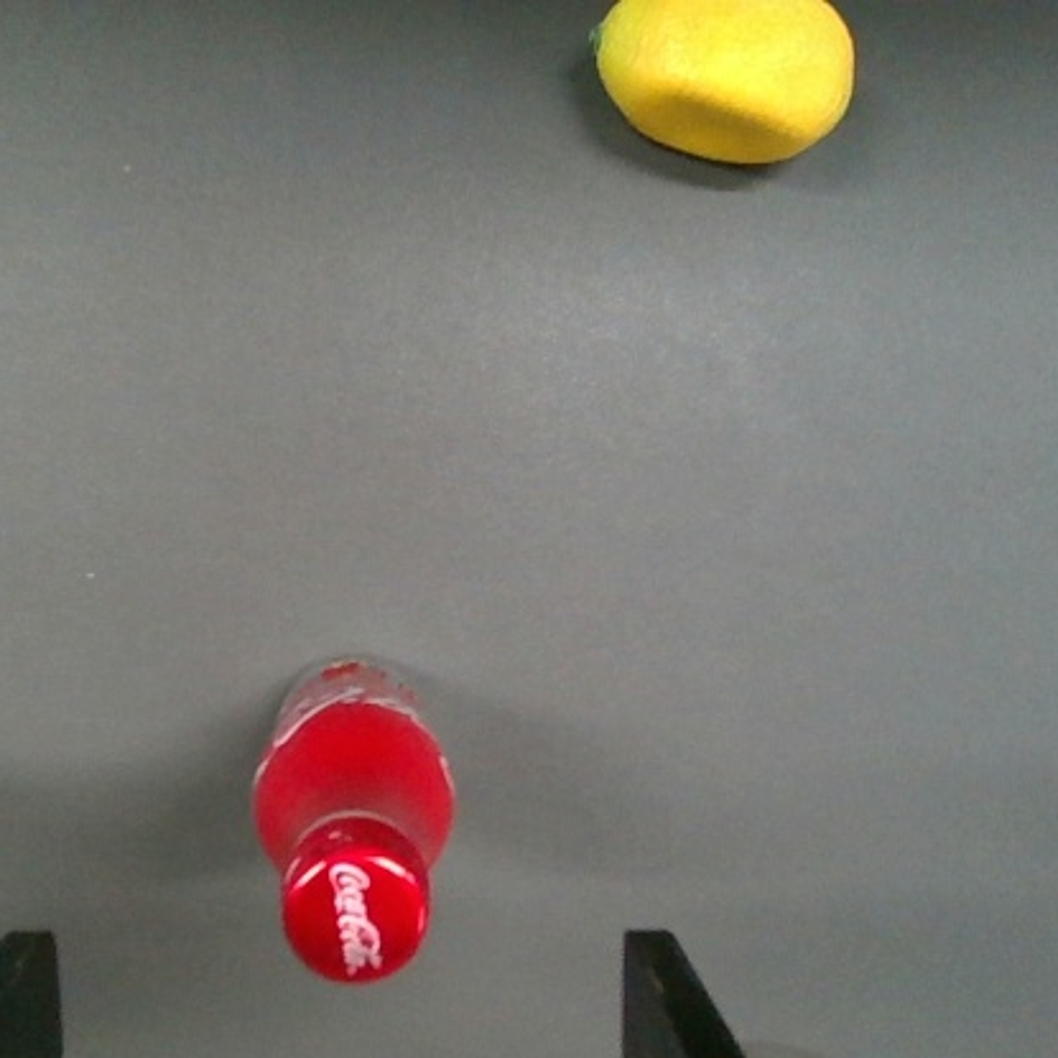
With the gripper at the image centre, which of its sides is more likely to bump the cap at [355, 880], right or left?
left
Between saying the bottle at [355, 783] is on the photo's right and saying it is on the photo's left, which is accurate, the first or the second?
the second
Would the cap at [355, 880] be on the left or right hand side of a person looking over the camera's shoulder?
left
